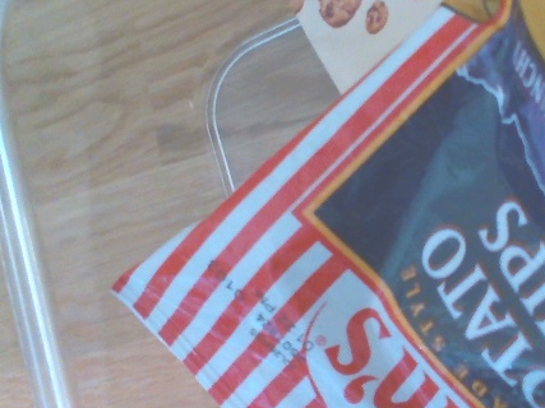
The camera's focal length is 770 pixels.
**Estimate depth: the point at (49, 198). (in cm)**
around 26.0 cm

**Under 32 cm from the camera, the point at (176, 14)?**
yep

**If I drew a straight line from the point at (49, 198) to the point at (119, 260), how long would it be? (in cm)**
around 3.4 cm

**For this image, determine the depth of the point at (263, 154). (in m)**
around 0.234 m

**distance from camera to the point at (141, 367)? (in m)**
around 0.240 m

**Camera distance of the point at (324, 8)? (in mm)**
around 217 mm

